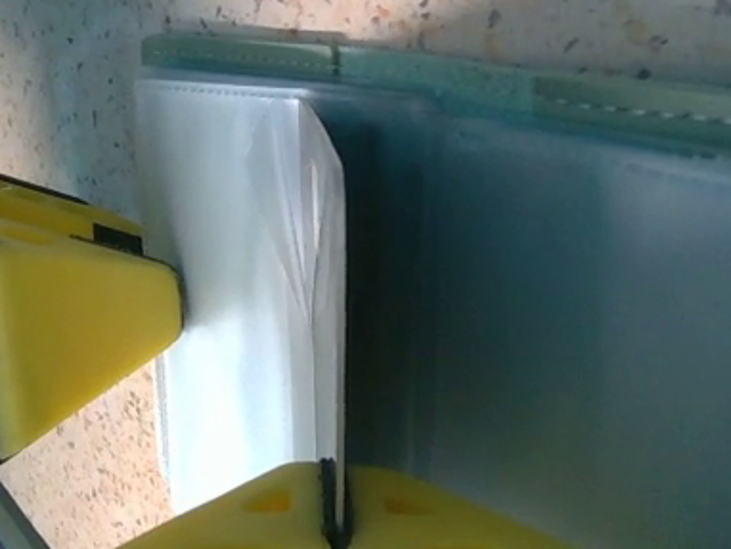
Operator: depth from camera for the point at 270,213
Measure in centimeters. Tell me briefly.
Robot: The estimated depth of the point at 270,213 from the camera is 12.1 centimeters.
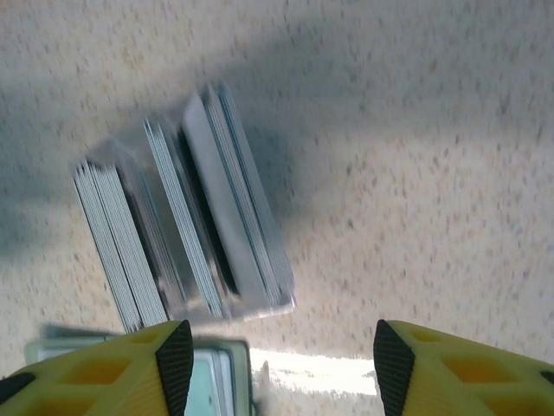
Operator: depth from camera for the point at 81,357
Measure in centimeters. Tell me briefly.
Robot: The estimated depth of the point at 81,357 from the camera is 7.0 centimeters.
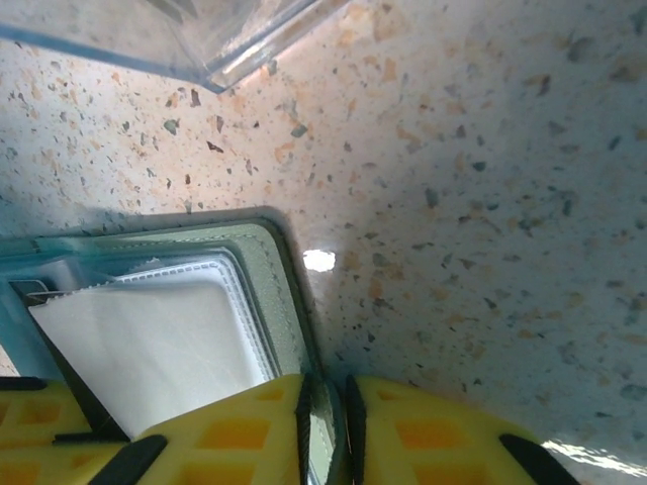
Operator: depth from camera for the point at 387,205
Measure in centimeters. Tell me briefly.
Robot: The estimated depth of the point at 387,205 from the camera is 6.9 centimeters.
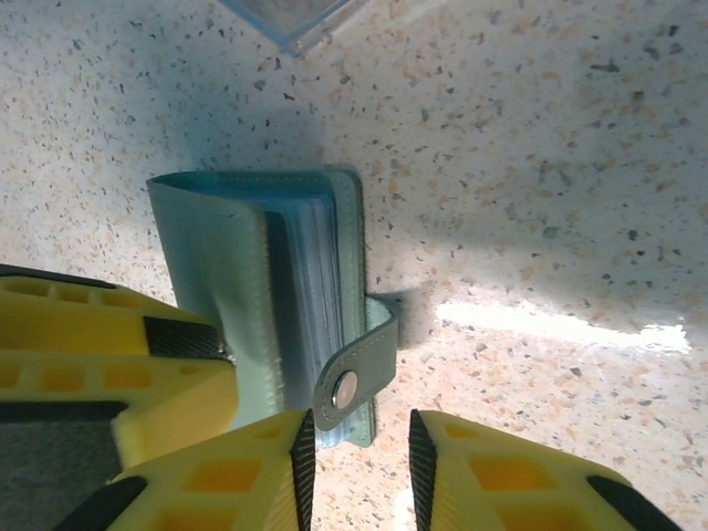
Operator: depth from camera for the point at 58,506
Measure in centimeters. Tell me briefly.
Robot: The estimated depth of the point at 58,506 from the camera is 7.8 centimeters.
